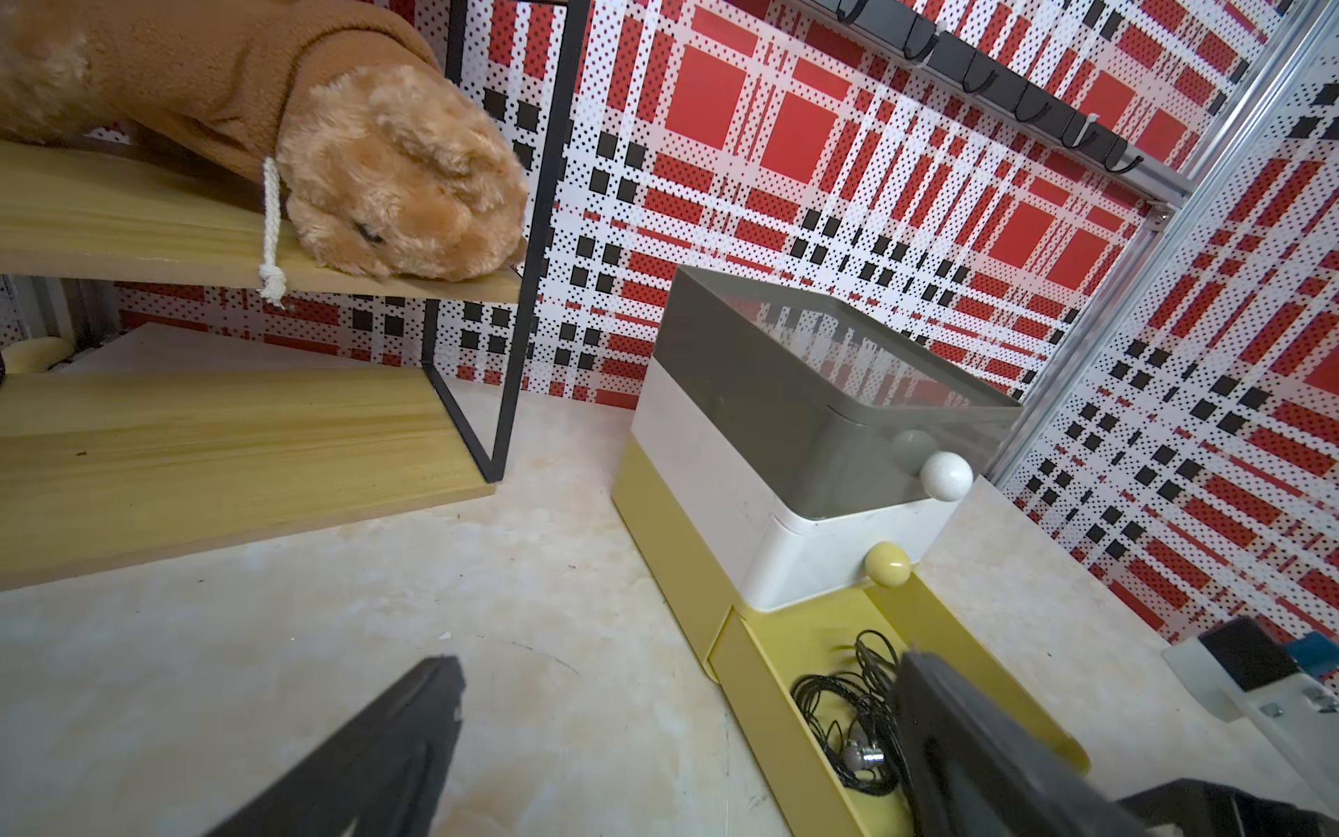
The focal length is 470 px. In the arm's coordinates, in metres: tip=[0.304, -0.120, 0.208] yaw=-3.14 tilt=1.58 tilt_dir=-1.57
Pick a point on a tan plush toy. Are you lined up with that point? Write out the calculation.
Tan plush toy: at (304, 82)
Spot straight below the gripper: below the picture
Offset right in the picture: about -0.206 m
Offset up in the picture: about 0.200 m
Picture right, in the arm's axes = (cos(yaw), sin(yaw)) = (cos(-3.14), sin(-3.14)) = (-1.000, -0.002)
Picture up, in the arm's axes = (-sin(yaw), cos(yaw)) = (0.002, -1.000)
Move = offset right * picture right + offset up * picture up = -0.206 * (-1.000, -0.002) + 0.200 * (0.002, -1.000) = (0.206, -0.200) m
Goal = tip + move = (0.304, -0.120) + (0.206, -0.200) = (0.510, -0.320) m
Length of the move = sqrt(0.206^2 + (-0.200)^2) = 0.287 m
Lined up (within 0.02 m)? 0.287 >= 0.02, so no
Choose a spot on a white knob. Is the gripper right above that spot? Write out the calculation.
White knob: at (946, 472)
Spot straight below the gripper: below the picture
Offset right in the picture: about 0.170 m
Offset up in the picture: about 0.172 m
Picture right, in the arm's axes = (cos(yaw), sin(yaw)) = (cos(-3.14), sin(-3.14)) = (-1.000, -0.002)
Picture up, in the arm's axes = (-sin(yaw), cos(yaw)) = (0.002, -1.000)
Move = offset right * picture right + offset up * picture up = 0.170 * (-1.000, -0.002) + 0.172 * (0.002, -1.000) = (-0.170, -0.172) m
Goal = tip + move = (0.304, -0.120) + (-0.170, -0.172) = (0.134, -0.292) m
Length of the move = sqrt((-0.170)^2 + (-0.172)^2) = 0.242 m
Lined up (within 0.02 m)? 0.242 >= 0.02, so no
